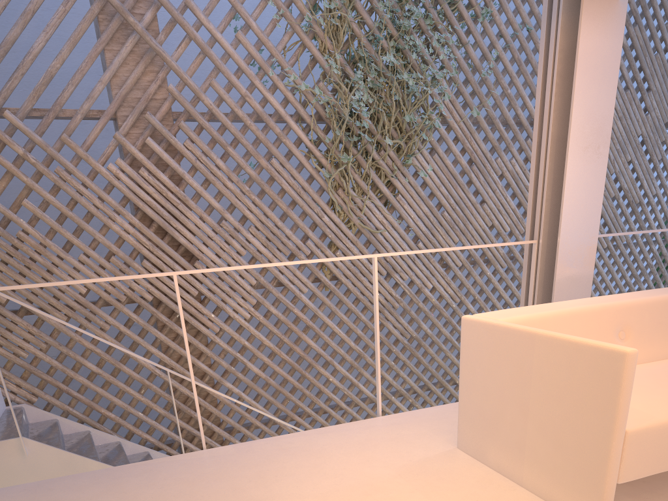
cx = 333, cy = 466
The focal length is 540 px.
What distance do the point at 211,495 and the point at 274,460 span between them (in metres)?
0.23

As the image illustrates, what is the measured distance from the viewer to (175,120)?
2524 millimetres

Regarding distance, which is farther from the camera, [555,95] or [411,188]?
[411,188]

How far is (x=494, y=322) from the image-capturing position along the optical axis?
1.20 meters

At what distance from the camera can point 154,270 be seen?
2.57 m

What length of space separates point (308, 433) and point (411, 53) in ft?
7.55

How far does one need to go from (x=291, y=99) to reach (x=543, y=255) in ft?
5.43

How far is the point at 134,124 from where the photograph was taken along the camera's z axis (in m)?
2.41

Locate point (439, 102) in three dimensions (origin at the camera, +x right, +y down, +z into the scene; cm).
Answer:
(55, -189, 280)

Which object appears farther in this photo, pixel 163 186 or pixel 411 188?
pixel 411 188

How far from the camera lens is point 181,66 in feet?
11.7

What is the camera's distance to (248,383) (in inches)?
117

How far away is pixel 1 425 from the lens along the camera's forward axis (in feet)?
7.34

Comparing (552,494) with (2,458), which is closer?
(552,494)

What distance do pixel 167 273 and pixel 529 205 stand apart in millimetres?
1152

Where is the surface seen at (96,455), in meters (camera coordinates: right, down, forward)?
(-1.03, -0.05, 2.34)

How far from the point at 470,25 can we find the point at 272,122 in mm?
1278

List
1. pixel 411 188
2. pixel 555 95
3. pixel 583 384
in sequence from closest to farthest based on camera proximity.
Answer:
pixel 583 384, pixel 555 95, pixel 411 188

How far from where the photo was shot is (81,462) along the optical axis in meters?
2.18

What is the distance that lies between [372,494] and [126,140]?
211 cm

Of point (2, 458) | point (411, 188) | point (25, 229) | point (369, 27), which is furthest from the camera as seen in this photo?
point (411, 188)

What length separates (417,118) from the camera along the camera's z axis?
2.74m

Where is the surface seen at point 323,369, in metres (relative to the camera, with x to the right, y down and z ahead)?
(-0.06, -0.57, 3.17)
